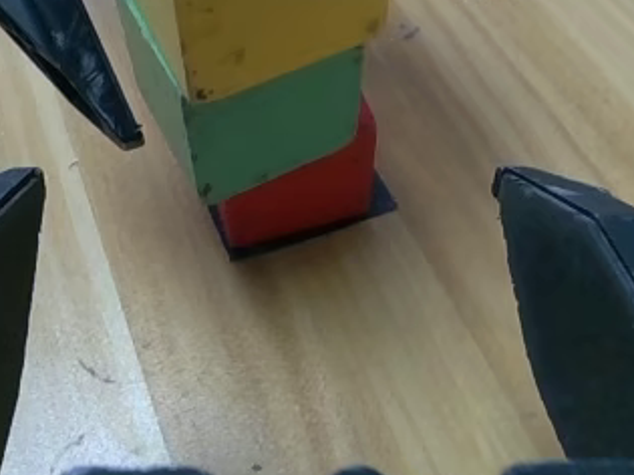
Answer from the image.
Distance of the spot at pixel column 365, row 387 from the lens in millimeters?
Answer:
approximately 199 mm
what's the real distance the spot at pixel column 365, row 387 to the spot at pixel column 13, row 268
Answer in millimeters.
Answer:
approximately 112 mm
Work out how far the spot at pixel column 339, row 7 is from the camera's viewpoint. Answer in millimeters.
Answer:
approximately 139 mm
